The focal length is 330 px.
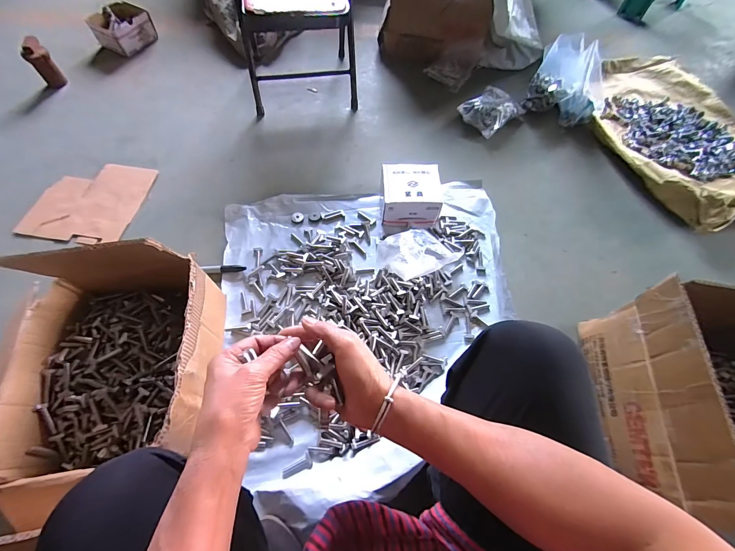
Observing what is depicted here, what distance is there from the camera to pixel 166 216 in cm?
85.6

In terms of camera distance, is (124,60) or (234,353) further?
(124,60)

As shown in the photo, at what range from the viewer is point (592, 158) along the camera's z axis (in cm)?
103.0

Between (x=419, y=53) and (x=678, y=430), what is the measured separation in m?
1.265

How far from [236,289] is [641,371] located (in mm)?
807

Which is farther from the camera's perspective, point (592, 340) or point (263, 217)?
point (263, 217)

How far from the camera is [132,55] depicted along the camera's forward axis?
119.5 centimetres

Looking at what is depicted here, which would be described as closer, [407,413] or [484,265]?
[407,413]

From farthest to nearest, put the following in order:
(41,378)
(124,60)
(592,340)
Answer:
(124,60), (592,340), (41,378)

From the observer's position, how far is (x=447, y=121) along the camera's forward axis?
1.069 m

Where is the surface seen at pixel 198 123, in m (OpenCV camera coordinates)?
(-0.536, -0.481, 1.033)

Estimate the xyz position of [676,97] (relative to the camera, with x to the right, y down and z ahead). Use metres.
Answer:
(1.066, -0.616, 1.126)

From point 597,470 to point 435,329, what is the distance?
473mm

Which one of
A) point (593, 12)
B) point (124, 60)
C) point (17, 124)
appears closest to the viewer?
point (17, 124)

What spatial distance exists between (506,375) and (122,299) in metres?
0.710

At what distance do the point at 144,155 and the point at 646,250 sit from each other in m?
1.401

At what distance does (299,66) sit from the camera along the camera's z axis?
1.179 metres

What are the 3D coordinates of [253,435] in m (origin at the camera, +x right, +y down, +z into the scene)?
(-0.098, 0.137, 0.280)

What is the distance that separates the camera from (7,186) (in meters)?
0.868

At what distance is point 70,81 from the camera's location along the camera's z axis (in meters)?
1.098

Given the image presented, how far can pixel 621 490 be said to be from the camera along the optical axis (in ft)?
0.772

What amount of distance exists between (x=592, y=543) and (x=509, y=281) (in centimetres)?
68.0

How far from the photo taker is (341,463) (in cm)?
57.9
